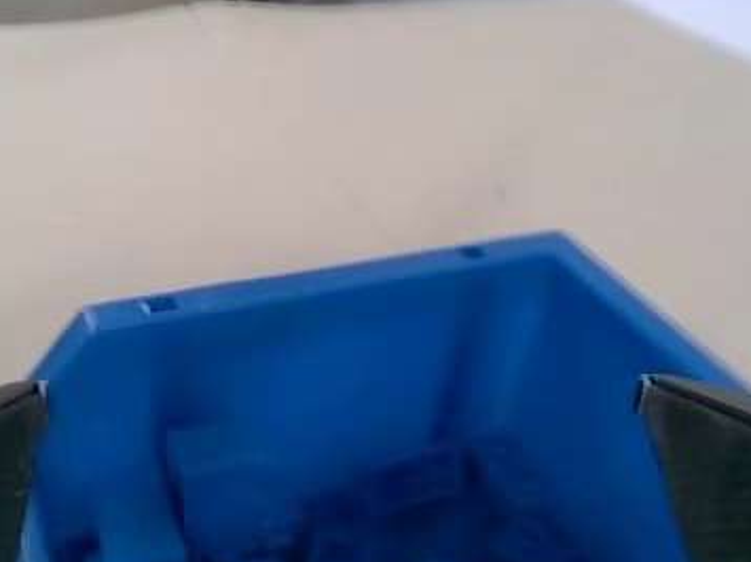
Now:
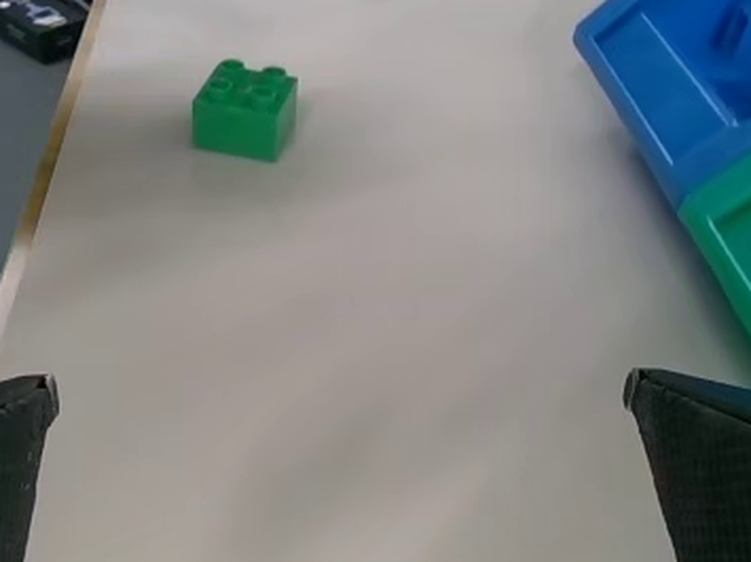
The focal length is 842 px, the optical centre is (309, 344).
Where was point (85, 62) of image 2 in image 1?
out of view
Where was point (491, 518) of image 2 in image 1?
out of view
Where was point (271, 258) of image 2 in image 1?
out of view
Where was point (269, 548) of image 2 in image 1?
out of view
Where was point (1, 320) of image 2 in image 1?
out of view
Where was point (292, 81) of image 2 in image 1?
out of view
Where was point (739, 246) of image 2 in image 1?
out of view
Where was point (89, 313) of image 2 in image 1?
out of view
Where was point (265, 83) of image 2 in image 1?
out of view
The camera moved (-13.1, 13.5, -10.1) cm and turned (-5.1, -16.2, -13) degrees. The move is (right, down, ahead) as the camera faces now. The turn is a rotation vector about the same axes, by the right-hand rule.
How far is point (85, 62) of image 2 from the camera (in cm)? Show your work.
Match in image 1: out of view, so can't triangulate
Estimated depth ≈ 34.0 cm
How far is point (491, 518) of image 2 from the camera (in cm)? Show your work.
Match in image 1: out of view, so can't triangulate
Estimated depth ≈ 19.4 cm
